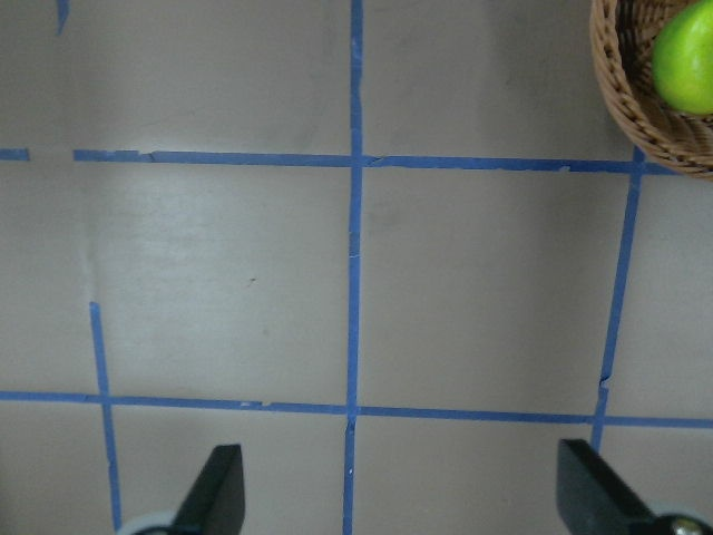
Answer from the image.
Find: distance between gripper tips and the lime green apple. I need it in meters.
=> Approx. 0.344 m.
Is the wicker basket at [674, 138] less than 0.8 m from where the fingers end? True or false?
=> True.
